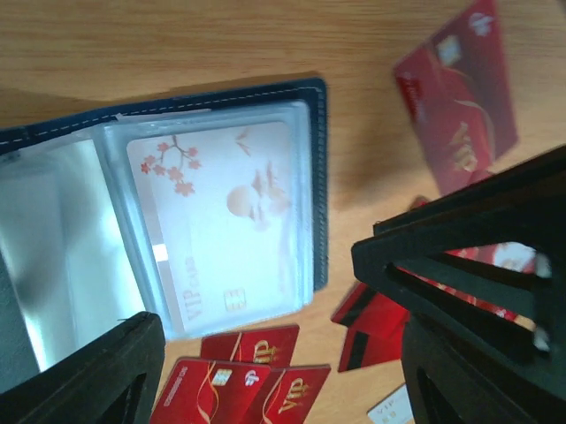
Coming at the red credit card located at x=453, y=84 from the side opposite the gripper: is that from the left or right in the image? Right
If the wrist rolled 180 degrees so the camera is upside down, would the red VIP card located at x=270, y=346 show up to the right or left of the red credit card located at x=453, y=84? Right
